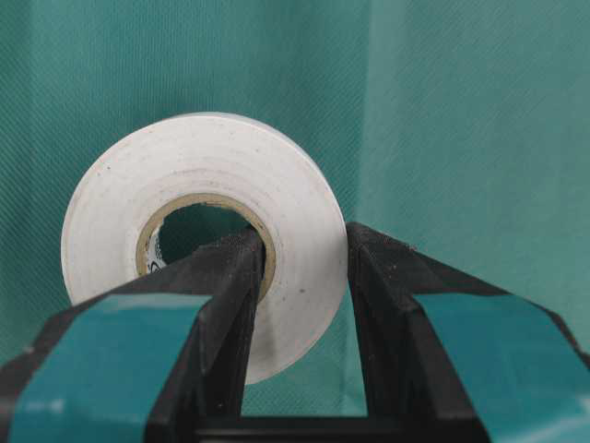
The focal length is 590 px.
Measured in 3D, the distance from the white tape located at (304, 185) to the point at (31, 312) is 11 cm.
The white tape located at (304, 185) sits 14 cm from the camera.
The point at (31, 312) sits 19 cm from the camera.
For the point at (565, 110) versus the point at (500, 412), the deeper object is the point at (565, 110).
